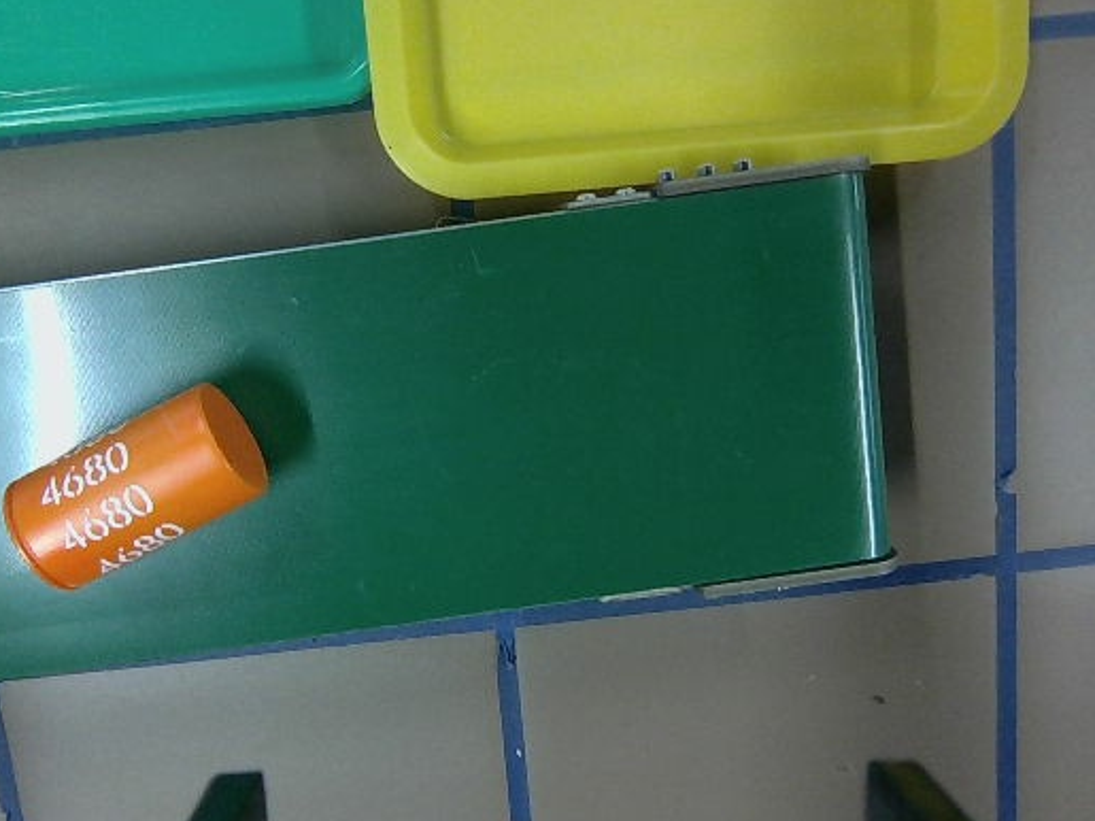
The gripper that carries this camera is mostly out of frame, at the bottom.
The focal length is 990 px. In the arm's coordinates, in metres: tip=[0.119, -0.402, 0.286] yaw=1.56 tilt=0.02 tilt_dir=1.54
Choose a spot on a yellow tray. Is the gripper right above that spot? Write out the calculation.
Yellow tray: at (551, 56)
Where the gripper would land: (510, 517)
Gap right in the image ≈ 0.023 m
Gap up in the image ≈ 0.188 m
Image right, in the arm's axes = (cos(yaw), sin(yaw)) = (cos(1.56), sin(1.56)) = (0.011, 1.000)
Image up, in the arm's axes = (-sin(yaw), cos(yaw)) = (-1.000, 0.011)
Move = gap right * image right + gap up * image up = 0.023 * (0.011, 1.000) + 0.188 * (-1.000, 0.011) = (-0.188, 0.025) m
Goal = tip + move = (0.119, -0.402) + (-0.188, 0.025) = (-0.069, -0.377) m
Length of the move = sqrt((-0.188)^2 + 0.025^2) = 0.190 m
Lined up (within 0.02 m)? 0.190 >= 0.02, so no
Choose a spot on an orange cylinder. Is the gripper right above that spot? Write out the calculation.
Orange cylinder: at (181, 464)
Where the gripper would land: (510, 517)
Gap right in the image ≈ -0.117 m
Gap up in the image ≈ 0.028 m
Image right, in the arm's axes = (cos(yaw), sin(yaw)) = (cos(1.56), sin(1.56)) = (0.011, 1.000)
Image up, in the arm's axes = (-sin(yaw), cos(yaw)) = (-1.000, 0.011)
Move = gap right * image right + gap up * image up = -0.117 * (0.011, 1.000) + 0.028 * (-1.000, 0.011) = (-0.029, -0.117) m
Goal = tip + move = (0.119, -0.402) + (-0.029, -0.117) = (0.090, -0.519) m
Length of the move = sqrt((-0.029)^2 + (-0.117)^2) = 0.121 m
Lined up (within 0.02 m)? 0.121 >= 0.02, so no
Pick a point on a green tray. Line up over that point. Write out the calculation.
Green tray: at (598, 400)
Where the gripper would land: (510, 517)
Gap right in the image ≈ 0.035 m
Gap up in the image ≈ 0.045 m
Image right, in the arm's axes = (cos(yaw), sin(yaw)) = (cos(1.56), sin(1.56)) = (0.011, 1.000)
Image up, in the arm's axes = (-sin(yaw), cos(yaw)) = (-1.000, 0.011)
Move = gap right * image right + gap up * image up = 0.035 * (0.011, 1.000) + 0.045 * (-1.000, 0.011) = (-0.045, 0.035) m
Goal = tip + move = (0.119, -0.402) + (-0.045, 0.035) = (0.074, -0.367) m
Length of the move = sqrt((-0.045)^2 + 0.035^2) = 0.057 m
Lined up already (within 0.02 m)? 0.057 >= 0.02, so no
